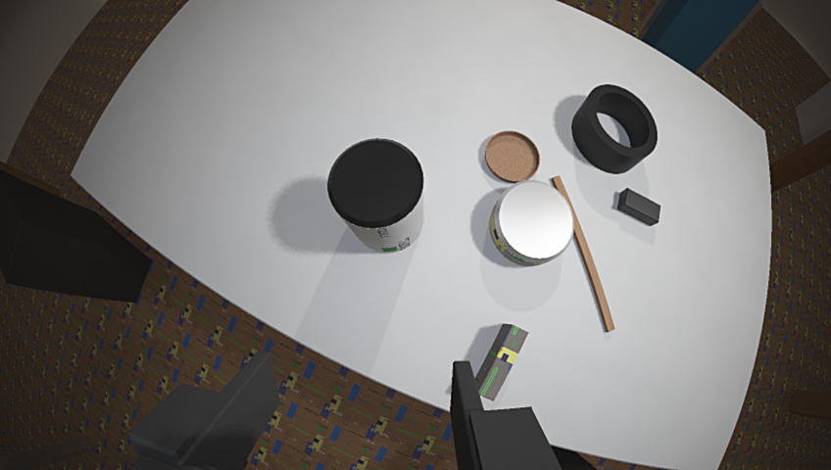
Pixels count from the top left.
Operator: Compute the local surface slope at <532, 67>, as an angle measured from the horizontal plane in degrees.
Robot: about 0°
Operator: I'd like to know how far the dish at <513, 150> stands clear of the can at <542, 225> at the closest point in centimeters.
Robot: about 0.7 centimetres
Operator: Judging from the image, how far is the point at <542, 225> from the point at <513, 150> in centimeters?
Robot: about 10.4 centimetres
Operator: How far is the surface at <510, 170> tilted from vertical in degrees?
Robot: about 90°
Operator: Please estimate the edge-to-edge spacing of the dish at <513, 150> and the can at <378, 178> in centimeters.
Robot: about 8.5 centimetres
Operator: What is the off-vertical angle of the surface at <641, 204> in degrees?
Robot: about 90°
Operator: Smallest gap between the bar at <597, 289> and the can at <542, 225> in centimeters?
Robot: about 0.8 centimetres
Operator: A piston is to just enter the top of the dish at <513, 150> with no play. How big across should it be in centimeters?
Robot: about 6.1 centimetres
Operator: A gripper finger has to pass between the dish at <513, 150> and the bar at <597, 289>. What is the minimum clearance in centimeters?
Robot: about 2.0 centimetres
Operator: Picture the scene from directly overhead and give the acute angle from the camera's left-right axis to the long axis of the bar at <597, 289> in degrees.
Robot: about 73°
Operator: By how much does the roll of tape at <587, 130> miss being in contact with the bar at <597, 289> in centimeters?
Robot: about 5.0 centimetres
